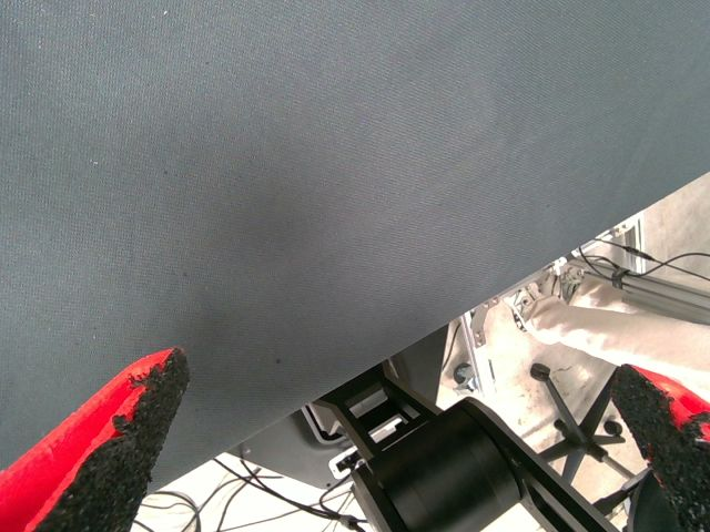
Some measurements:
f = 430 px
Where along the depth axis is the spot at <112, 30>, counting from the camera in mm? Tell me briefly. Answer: Depth: 132 mm.
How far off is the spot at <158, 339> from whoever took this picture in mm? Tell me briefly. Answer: Approximately 160 mm.
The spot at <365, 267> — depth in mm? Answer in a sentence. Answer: I'd estimate 189 mm.
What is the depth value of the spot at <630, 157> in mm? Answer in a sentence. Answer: The spot at <630, 157> sits about 237 mm away.
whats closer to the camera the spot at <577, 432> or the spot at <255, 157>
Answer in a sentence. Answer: That's the spot at <255, 157>.
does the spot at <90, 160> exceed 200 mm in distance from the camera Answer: No.
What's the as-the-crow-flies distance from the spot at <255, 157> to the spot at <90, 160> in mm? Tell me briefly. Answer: Approximately 53 mm.
